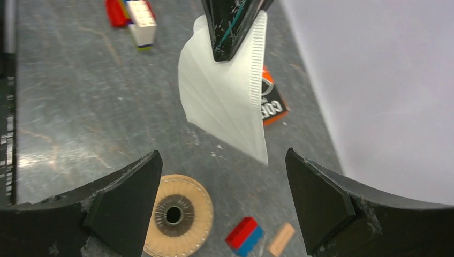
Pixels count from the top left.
Is the separation between the red-and-blue brick and the tool tip below 82 centimeters? True or false?

True.

I want to know the distance between the gripper fingertips and the small wooden block. [centimeters]

About 41.4 centimeters.

Are the gripper fingertips closer than 6 centimeters to the coffee filter? True or false?

True.

need to line the fingers up with the dripper, which way, left or right?

Left.

How far in front of the end effector tip, along its axis, is the dripper? [centimeters]

About 3.9 centimeters.

